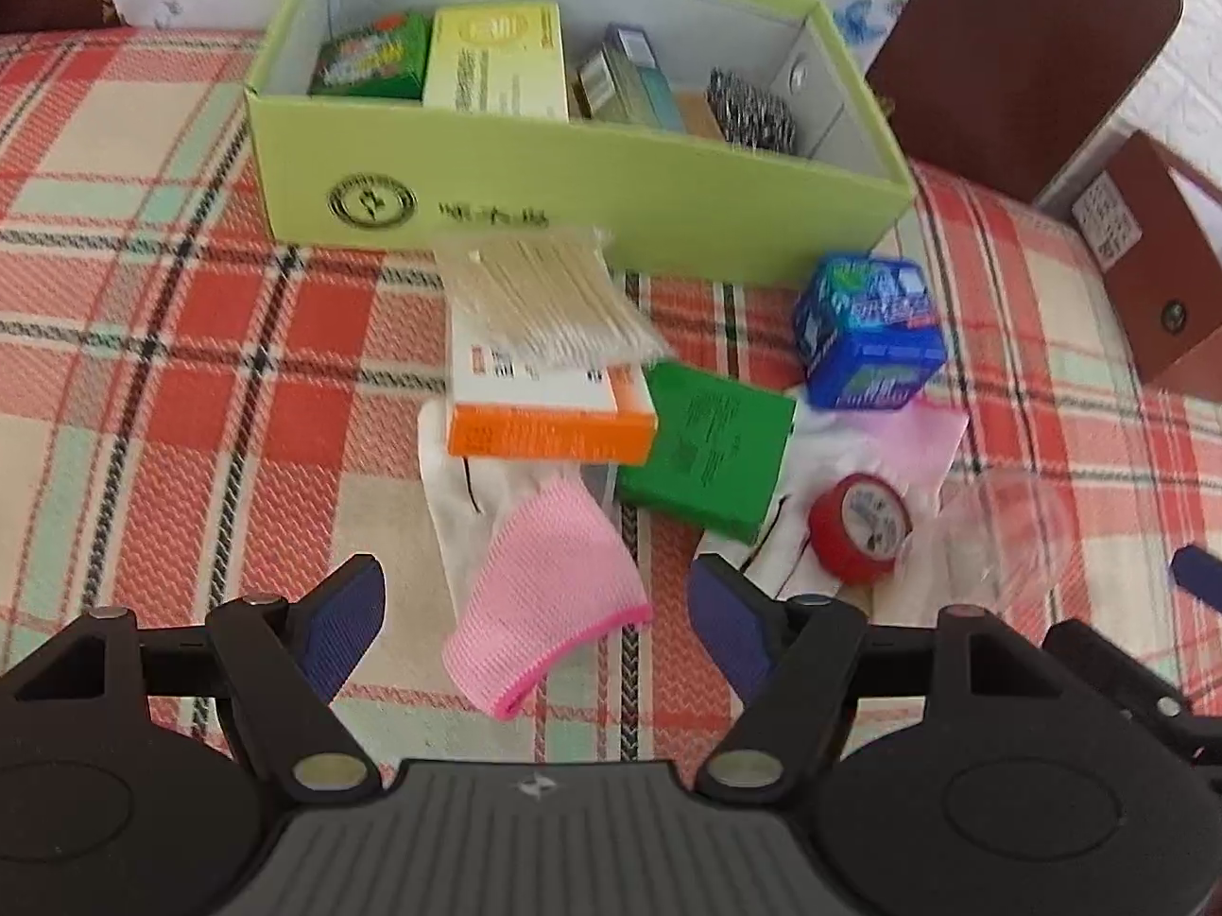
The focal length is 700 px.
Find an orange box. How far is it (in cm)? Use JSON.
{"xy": [510, 410], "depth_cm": 21.7}
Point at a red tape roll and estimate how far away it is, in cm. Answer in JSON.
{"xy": [857, 522], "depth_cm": 26.9}
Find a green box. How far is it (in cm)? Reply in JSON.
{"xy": [390, 176], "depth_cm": 25.9}
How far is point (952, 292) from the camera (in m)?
0.37
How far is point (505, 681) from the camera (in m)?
0.19
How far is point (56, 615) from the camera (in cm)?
21.0
